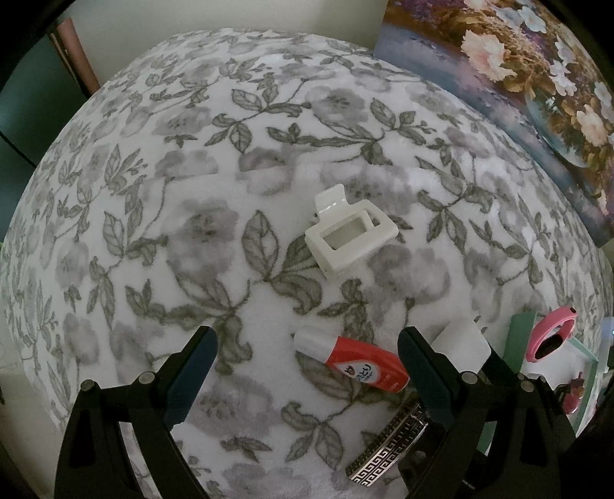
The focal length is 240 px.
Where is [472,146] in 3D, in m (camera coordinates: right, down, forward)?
(0.193, -0.137, 0.198)

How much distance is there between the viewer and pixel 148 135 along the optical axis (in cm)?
18.8

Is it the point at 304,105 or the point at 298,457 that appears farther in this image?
the point at 304,105

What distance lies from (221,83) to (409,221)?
10.42 inches

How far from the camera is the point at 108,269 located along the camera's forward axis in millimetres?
152

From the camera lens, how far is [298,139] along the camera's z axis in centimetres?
18.6

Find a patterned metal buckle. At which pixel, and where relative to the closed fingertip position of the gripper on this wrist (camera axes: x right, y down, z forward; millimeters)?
(388, 449), offset (55, 90, -15)

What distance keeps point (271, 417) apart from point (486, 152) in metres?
0.345

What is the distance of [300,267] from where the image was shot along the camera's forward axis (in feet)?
0.520

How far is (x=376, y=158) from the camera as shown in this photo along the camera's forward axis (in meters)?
0.183

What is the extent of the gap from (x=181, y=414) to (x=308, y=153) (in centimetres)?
19.5

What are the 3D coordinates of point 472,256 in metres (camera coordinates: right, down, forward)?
(0.142, -0.006, 0.165)

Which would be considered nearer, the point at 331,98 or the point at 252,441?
the point at 252,441

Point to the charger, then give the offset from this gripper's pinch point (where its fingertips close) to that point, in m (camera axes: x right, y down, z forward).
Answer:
[462, 342], offset (0.103, 0.017, -0.007)

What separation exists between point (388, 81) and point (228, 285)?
0.299 meters

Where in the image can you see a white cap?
[314,345]

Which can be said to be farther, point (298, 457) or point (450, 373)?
point (298, 457)

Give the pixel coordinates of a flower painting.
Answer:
[518,77]

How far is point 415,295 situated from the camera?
156 millimetres

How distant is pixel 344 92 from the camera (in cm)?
20.8

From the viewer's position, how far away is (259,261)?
158 millimetres
